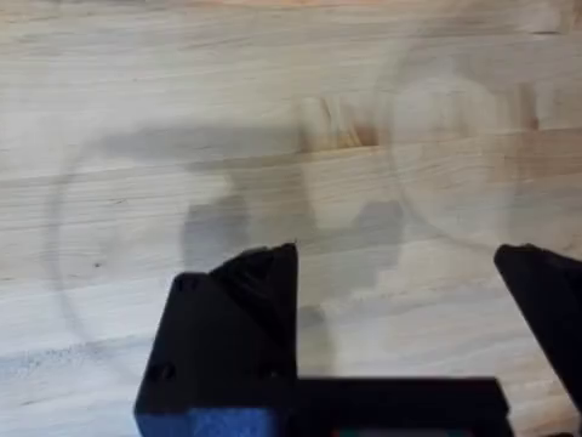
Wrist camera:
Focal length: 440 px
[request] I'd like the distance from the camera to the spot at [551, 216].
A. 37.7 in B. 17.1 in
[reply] B
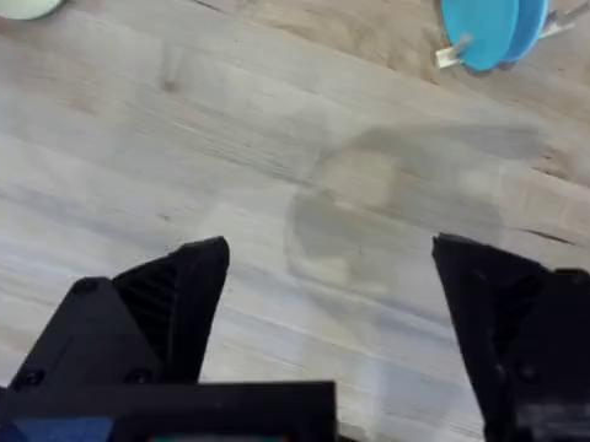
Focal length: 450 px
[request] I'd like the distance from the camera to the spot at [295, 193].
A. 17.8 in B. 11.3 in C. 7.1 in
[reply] A
